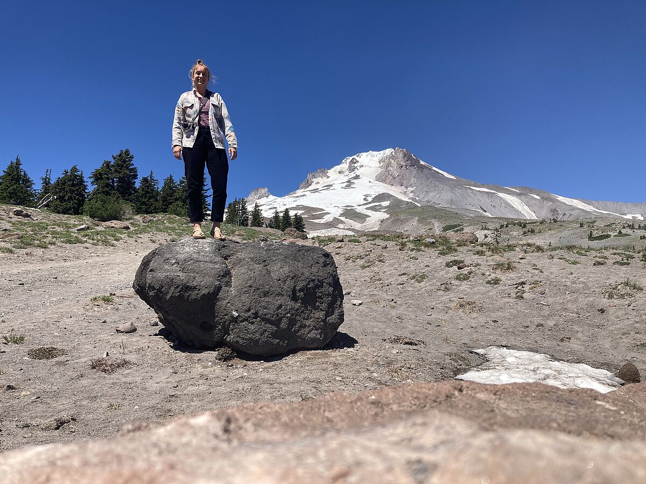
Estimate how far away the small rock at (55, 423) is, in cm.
393.0
